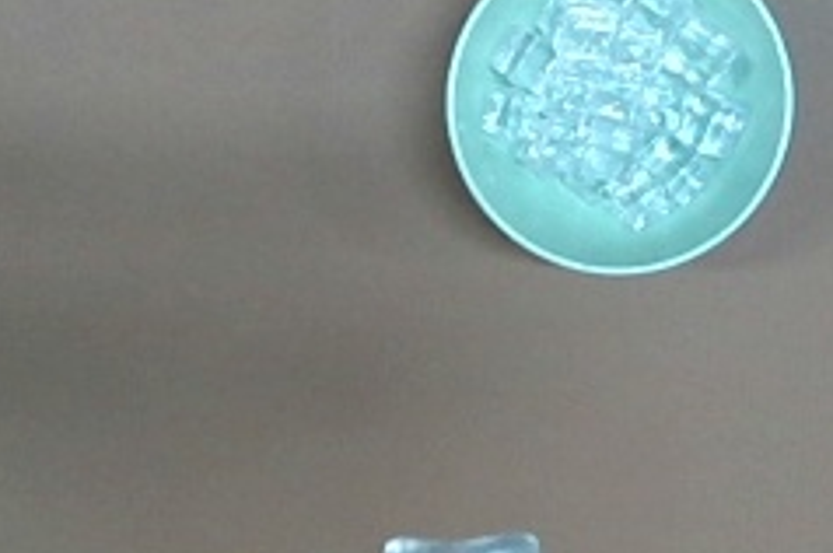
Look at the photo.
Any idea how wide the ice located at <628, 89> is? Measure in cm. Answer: 9.6cm
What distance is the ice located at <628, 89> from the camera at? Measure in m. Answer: 0.555m
